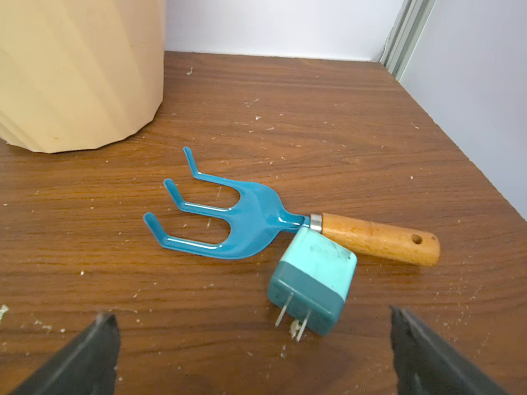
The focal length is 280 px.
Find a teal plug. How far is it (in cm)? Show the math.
Location: (310, 282)
Edge pixels: (294, 318), (333, 242)
Size in the image = √((333 - 294)² + (318 - 242)²) = 85 px
Actual size ≈ 4.8 cm
Depth = focal length · actual size / size in the image = 280 · 4.8 / 85 = 15.8 cm
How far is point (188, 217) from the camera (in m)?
0.22
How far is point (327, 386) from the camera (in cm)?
14.8
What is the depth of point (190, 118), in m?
0.31
